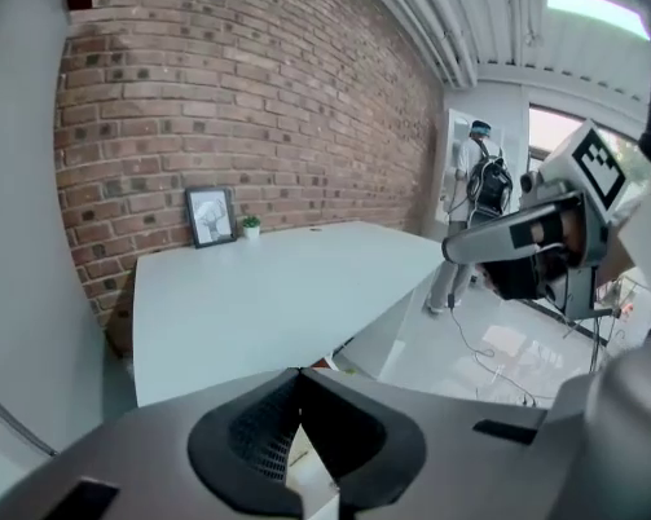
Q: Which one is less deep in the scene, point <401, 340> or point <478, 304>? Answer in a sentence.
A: In the comparison between point <401, 340> and point <478, 304>, the closer to the camera is point <401, 340>.
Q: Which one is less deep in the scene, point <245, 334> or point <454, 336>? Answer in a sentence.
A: In the comparison between point <245, 334> and point <454, 336>, the closer to the camera is point <245, 334>.
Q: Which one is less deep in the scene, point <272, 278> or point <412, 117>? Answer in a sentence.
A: In the comparison between point <272, 278> and point <412, 117>, the closer to the camera is point <272, 278>.
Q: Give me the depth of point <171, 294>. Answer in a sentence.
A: The depth of point <171, 294> is 32 centimetres.
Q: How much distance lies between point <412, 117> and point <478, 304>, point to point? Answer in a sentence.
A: The direct distance between point <412, 117> and point <478, 304> works out to 204 centimetres.
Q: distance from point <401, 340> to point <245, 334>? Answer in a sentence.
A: As the crow flies, point <401, 340> to point <245, 334> is 140 centimetres.
